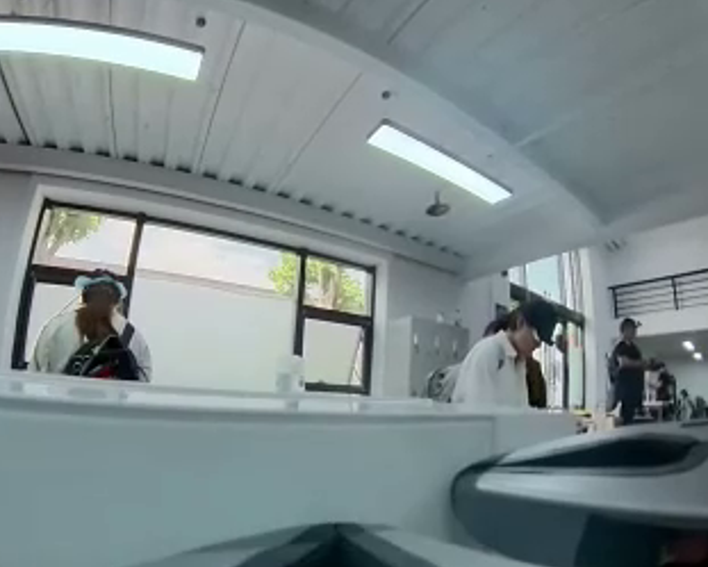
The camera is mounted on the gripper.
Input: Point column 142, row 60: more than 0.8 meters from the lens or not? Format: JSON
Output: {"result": true}
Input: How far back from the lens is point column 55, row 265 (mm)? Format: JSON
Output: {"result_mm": 2388}
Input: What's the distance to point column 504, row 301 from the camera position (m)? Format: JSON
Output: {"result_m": 4.98}
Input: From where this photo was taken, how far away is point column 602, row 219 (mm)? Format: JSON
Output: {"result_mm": 2947}
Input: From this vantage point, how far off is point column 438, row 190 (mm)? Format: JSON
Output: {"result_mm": 3176}
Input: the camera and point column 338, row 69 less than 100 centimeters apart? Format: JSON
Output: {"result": false}
